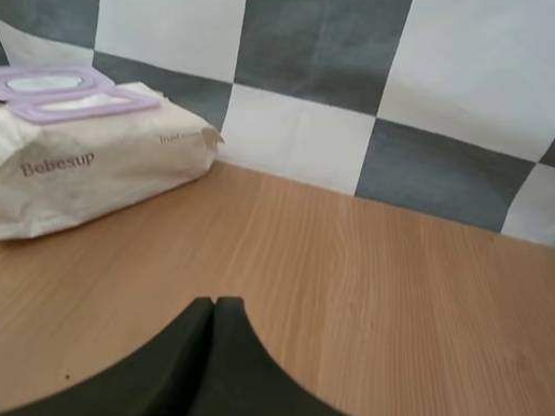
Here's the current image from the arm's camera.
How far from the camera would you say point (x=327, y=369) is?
Roughly 26.5 cm.
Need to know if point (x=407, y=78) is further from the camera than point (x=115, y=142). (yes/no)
Yes.
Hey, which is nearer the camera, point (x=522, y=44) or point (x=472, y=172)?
Point (x=522, y=44).
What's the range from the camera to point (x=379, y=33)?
Roughly 39.0 cm.
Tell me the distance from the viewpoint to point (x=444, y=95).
Roughly 39.6 cm.
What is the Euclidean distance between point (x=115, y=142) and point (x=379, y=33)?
Roughly 25.9 cm.
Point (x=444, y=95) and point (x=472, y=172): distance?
Roughly 8.6 cm.
